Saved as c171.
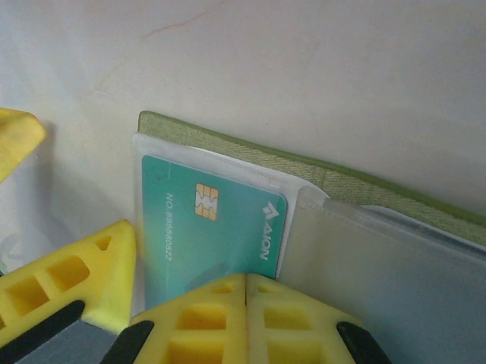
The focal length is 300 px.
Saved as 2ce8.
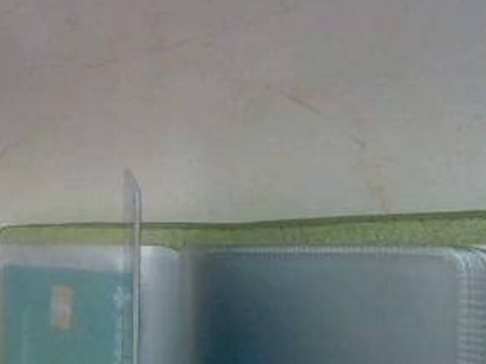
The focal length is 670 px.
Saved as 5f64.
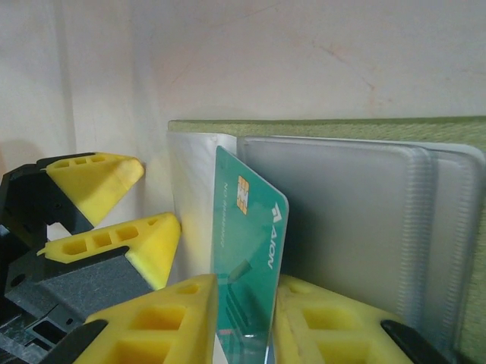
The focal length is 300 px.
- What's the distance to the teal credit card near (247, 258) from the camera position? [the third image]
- About 9.4 centimetres.
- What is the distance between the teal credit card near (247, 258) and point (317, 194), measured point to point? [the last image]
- About 3.0 centimetres.
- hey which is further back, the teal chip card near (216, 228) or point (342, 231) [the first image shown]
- The teal chip card near (216, 228).
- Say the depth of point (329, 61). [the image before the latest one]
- About 13.4 centimetres.
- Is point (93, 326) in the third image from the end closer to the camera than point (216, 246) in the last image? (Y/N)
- Y.
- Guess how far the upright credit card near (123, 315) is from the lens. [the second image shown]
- About 14.5 centimetres.
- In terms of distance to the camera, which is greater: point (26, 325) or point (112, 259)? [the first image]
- Point (112, 259).
